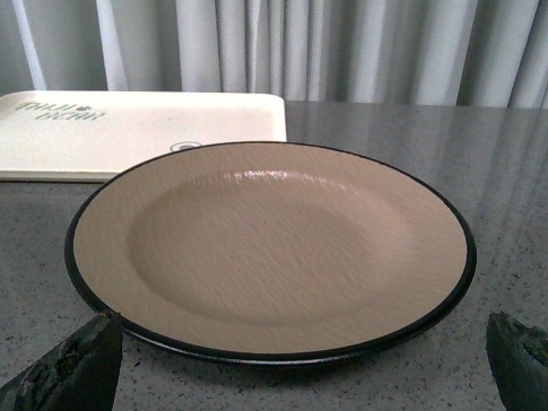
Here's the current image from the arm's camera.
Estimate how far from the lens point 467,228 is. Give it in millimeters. roughly 253 mm
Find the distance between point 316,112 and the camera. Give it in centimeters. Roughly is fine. roughly 62 cm
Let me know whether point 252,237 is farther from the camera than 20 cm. yes
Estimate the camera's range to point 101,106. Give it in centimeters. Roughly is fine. roughly 61 cm
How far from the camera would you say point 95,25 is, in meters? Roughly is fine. roughly 0.65 m
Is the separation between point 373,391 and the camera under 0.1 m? no
